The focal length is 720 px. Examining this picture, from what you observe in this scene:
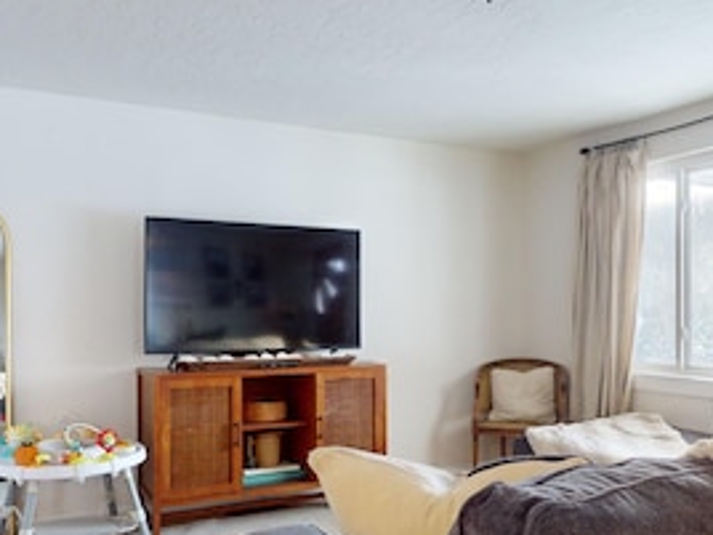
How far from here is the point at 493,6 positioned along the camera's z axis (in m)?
2.56

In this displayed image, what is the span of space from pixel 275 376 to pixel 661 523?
2981 mm

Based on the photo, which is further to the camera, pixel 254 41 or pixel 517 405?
pixel 517 405

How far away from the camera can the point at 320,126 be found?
414 cm

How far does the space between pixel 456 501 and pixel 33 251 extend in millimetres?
2941

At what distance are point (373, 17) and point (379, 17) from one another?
0.02m

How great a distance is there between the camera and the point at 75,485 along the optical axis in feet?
11.7

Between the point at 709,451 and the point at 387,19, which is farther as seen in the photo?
the point at 387,19

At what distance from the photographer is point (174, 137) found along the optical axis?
3.82 m

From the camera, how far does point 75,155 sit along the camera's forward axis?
3.61m

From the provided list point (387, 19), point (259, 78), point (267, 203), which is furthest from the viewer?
point (267, 203)

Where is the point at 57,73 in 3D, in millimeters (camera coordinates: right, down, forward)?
(-1298, -840, 3262)

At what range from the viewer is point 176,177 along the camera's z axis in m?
3.82

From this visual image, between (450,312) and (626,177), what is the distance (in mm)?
1325

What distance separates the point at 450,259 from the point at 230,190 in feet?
4.83

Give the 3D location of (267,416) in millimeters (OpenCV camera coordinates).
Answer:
(-441, 754, 3627)

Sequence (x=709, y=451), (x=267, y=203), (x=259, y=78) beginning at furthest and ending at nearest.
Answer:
1. (x=267, y=203)
2. (x=259, y=78)
3. (x=709, y=451)

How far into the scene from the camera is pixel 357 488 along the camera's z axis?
49.4 inches

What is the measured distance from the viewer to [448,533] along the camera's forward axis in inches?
40.4

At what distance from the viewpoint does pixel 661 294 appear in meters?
3.87

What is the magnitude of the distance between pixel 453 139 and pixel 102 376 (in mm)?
2421

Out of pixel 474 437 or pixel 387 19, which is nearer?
pixel 387 19

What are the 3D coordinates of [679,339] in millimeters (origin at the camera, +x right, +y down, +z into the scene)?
(1708, 382, 3737)
